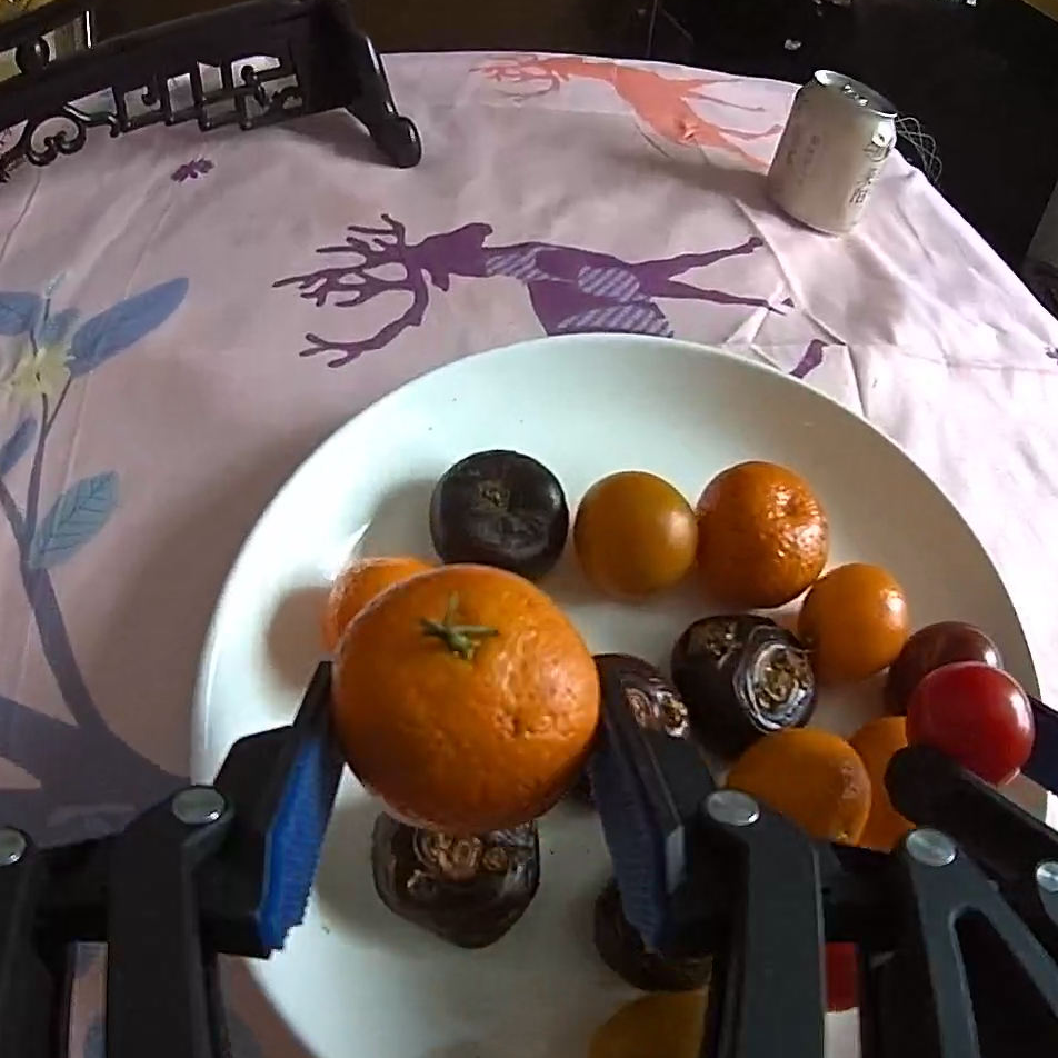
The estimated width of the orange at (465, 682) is 4.1 centimeters.
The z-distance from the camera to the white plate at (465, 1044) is 12.7 centimeters.
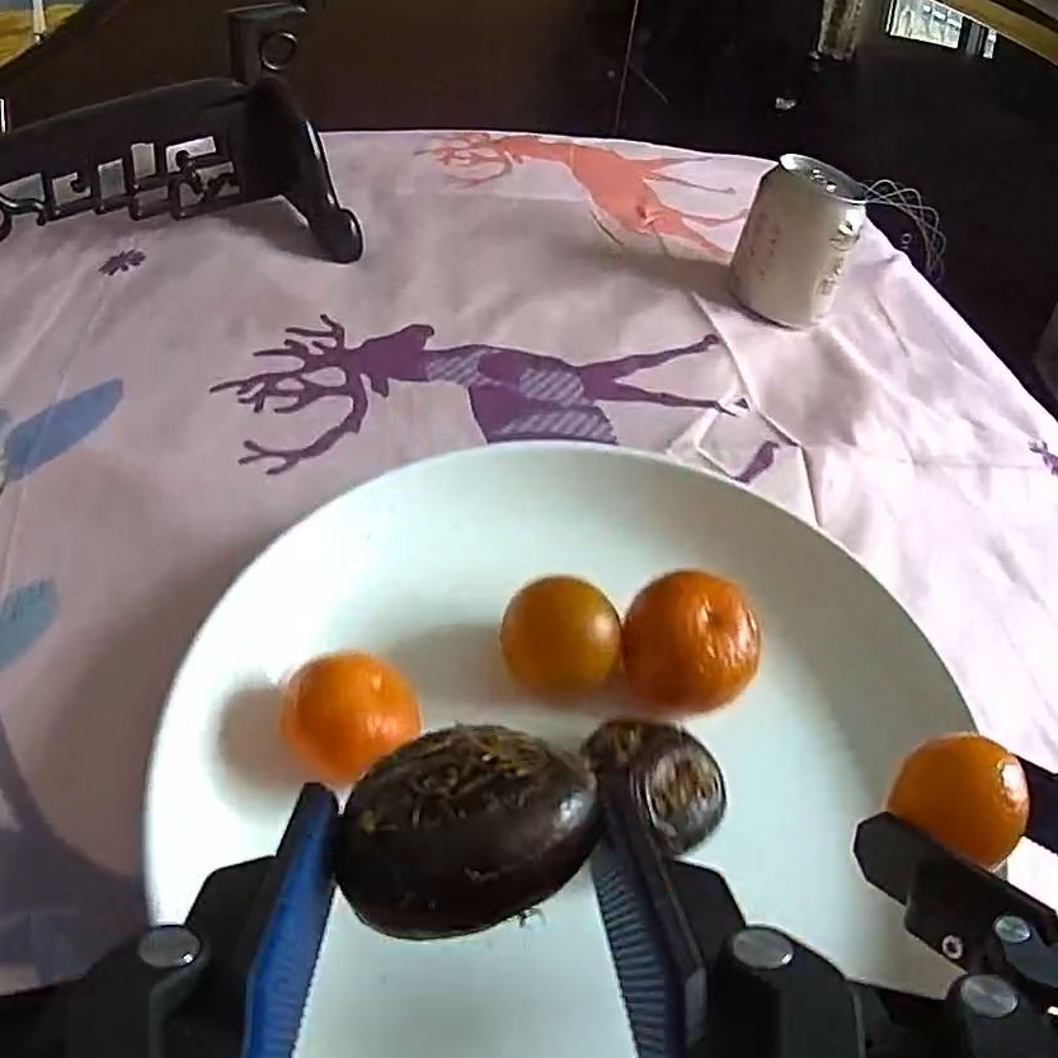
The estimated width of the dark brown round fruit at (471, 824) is 4.2 centimeters.
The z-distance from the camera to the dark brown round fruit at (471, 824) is 10.7 centimeters.
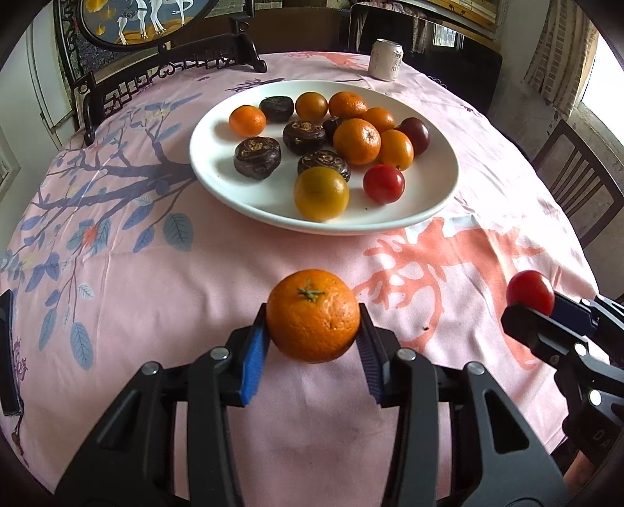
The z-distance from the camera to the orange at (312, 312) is 9.3 centimeters.
